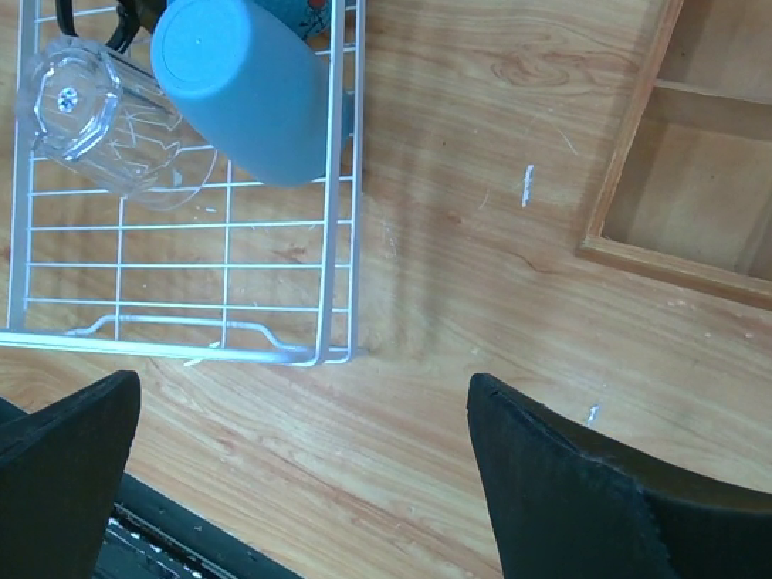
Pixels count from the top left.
fingertips → the light blue tumbler = 155 millimeters
camera range to the wooden tray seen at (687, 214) = 307 millimeters
left or right from the gripper to the wooden tray = right
